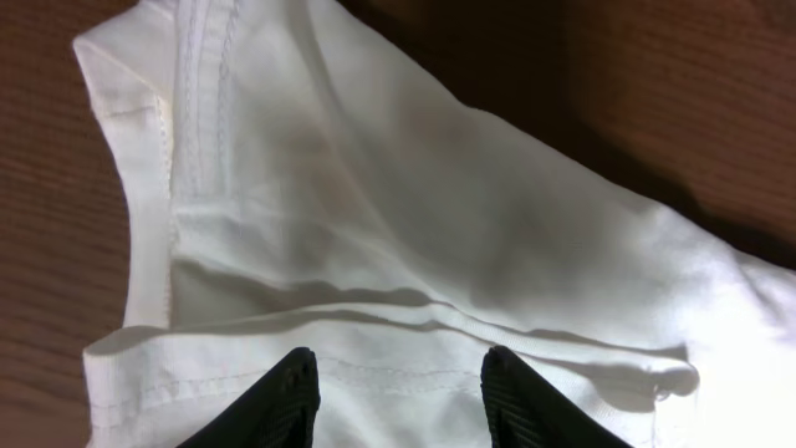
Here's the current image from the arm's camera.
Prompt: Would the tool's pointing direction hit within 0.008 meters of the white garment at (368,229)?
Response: No.

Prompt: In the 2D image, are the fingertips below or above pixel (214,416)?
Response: Above.

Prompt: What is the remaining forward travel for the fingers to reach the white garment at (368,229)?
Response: 41 millimeters.

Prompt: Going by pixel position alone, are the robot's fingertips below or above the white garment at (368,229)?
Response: Below.

